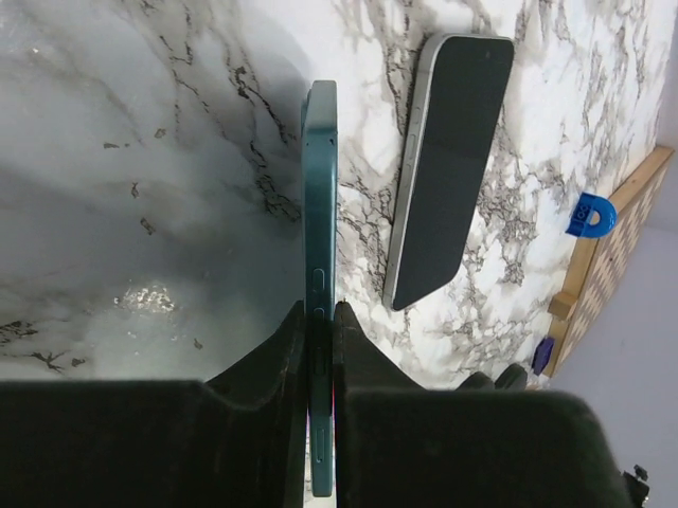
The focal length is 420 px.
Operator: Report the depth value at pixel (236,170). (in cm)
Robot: 14.0 cm
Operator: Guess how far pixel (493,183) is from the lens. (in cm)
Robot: 28.2 cm
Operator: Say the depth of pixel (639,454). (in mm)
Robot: 787 mm
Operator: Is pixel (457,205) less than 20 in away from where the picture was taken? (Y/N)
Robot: Y
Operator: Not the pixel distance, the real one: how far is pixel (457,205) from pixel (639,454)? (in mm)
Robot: 849 mm
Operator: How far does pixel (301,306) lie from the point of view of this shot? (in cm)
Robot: 13.7 cm
